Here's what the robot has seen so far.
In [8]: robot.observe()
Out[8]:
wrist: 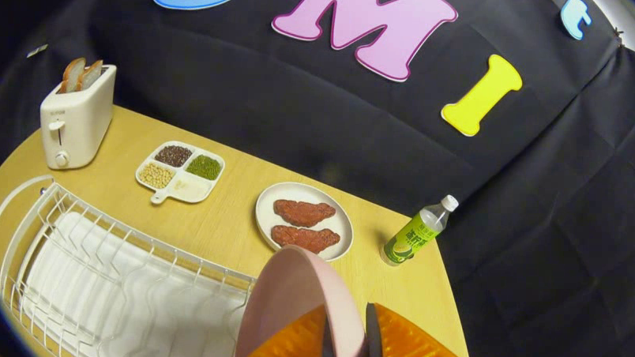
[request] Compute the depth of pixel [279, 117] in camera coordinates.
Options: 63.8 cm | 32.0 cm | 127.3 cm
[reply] 63.8 cm
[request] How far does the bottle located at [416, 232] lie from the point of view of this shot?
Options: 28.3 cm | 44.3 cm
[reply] 44.3 cm
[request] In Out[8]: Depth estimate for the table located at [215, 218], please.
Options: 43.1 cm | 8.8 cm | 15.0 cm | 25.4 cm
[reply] 43.1 cm
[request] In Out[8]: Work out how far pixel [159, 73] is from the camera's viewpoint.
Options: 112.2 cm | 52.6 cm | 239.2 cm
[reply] 52.6 cm
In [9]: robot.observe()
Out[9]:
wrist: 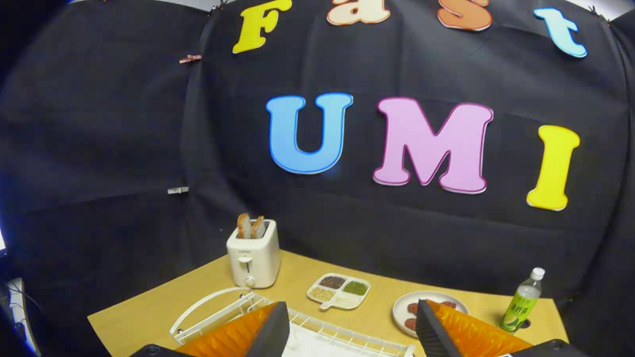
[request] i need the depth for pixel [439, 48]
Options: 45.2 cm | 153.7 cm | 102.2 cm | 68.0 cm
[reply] 68.0 cm
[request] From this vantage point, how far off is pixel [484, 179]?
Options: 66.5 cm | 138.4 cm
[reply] 66.5 cm
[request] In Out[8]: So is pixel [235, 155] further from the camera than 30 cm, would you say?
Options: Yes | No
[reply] Yes
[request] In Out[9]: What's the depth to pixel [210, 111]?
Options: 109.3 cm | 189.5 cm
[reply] 109.3 cm
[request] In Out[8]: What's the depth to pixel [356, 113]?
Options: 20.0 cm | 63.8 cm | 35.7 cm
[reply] 63.8 cm
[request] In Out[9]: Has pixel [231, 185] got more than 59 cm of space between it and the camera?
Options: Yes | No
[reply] Yes
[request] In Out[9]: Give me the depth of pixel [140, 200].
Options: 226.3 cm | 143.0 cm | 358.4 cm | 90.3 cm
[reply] 90.3 cm
